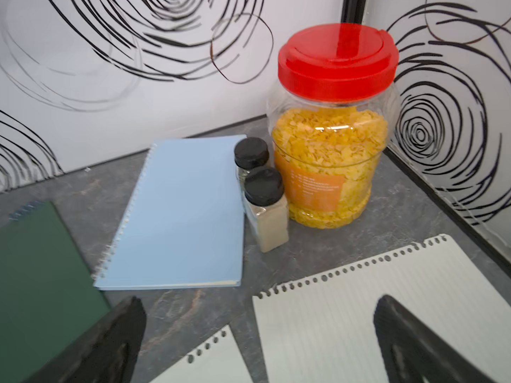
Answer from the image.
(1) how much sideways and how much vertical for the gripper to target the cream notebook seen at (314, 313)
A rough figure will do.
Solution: 6 centimeters right; 15 centimeters down.
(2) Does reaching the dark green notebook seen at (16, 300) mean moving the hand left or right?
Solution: Left.
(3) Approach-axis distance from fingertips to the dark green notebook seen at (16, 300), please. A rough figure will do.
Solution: 13 centimeters.
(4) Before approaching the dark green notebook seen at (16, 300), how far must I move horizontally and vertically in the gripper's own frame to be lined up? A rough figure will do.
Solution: 31 centimeters left; 18 centimeters down.
